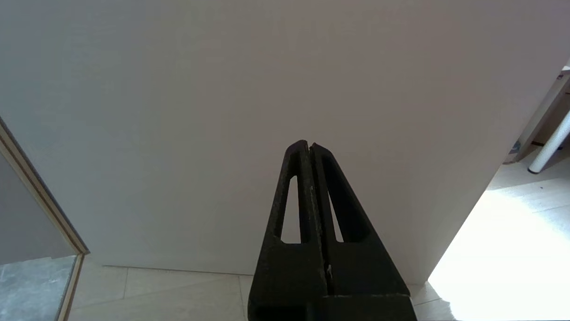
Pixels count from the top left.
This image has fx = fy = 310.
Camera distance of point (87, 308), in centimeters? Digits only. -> 78.7
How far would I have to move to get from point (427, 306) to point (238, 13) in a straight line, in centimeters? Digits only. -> 86.3
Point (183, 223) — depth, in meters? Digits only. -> 0.719
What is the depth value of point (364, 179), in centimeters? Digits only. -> 60.5
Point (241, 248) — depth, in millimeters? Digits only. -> 776
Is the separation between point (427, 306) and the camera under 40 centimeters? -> No.
